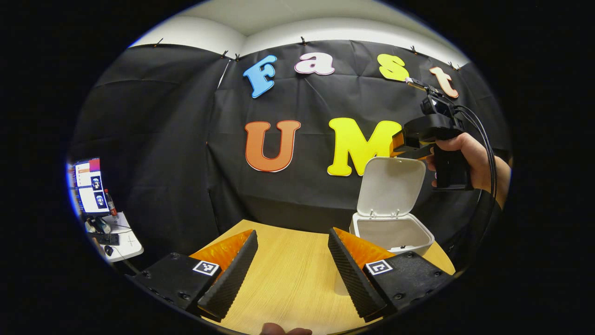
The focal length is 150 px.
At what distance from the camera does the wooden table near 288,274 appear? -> 45.8 centimeters
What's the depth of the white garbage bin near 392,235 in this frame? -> 40.2 centimeters
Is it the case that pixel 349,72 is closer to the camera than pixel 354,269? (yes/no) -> no
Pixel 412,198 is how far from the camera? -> 36.9 centimeters
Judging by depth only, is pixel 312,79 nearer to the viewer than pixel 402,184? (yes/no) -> no
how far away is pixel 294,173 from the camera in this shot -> 80.1 centimeters
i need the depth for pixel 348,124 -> 71.8 centimeters
